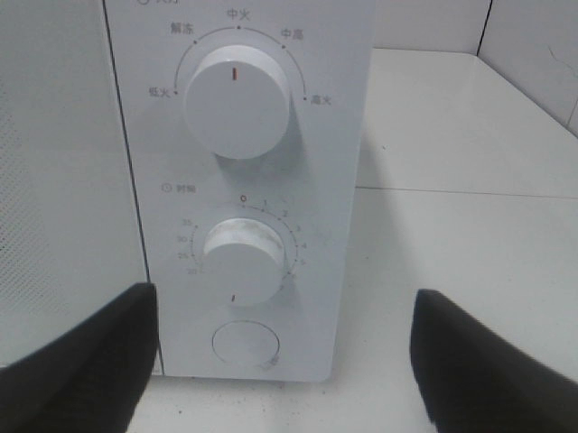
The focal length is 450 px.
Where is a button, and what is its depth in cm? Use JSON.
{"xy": [245, 345], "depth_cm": 23.4}
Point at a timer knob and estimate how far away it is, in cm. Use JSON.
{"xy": [246, 257], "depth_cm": 18.5}
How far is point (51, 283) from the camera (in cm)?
21.5
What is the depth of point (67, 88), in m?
0.168
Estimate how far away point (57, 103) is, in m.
0.171
